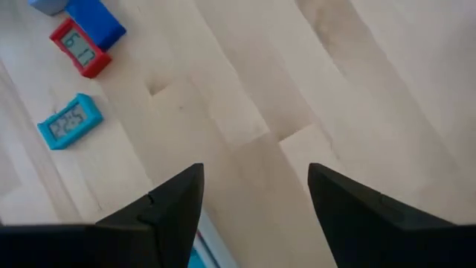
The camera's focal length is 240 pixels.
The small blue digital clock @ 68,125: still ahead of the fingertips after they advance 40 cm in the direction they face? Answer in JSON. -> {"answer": false}
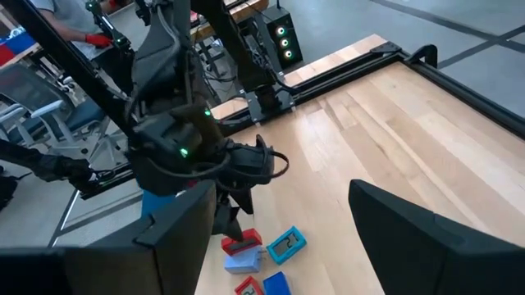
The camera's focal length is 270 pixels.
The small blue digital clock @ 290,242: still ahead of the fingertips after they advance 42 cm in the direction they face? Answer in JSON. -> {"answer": false}
